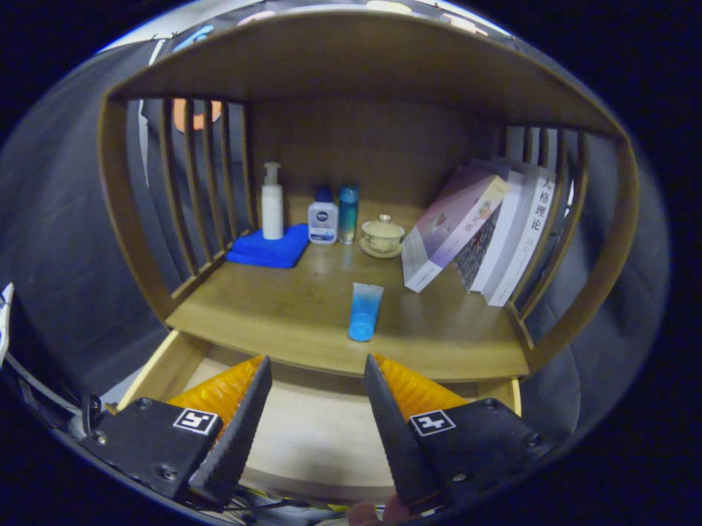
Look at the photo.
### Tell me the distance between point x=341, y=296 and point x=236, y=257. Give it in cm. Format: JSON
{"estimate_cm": 21}

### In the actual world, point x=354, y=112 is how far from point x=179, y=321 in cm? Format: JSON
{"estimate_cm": 50}

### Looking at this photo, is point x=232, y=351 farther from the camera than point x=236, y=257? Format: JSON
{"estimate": false}

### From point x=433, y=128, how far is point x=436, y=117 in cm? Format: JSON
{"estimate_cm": 3}

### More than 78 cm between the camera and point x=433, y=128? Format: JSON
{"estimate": false}

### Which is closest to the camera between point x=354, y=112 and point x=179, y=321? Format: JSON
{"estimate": "point x=179, y=321"}

